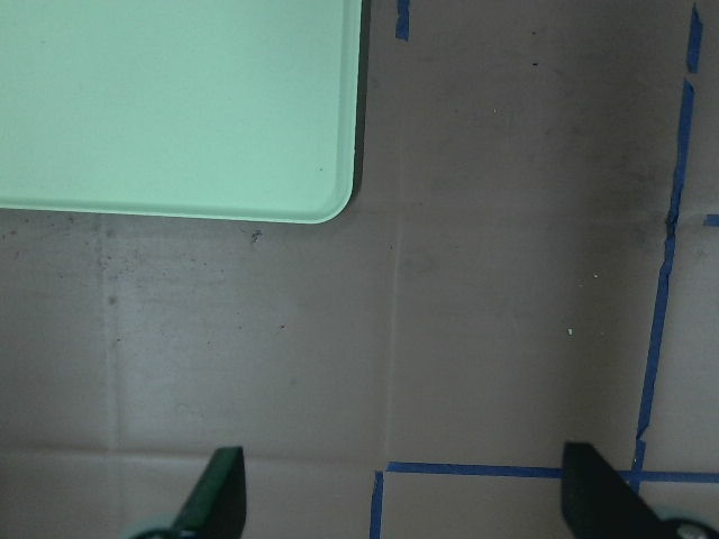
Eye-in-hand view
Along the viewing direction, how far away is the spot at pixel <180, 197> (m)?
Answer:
0.431m
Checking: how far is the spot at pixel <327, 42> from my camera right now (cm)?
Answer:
41.0cm
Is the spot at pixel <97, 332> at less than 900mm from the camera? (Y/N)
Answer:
Y
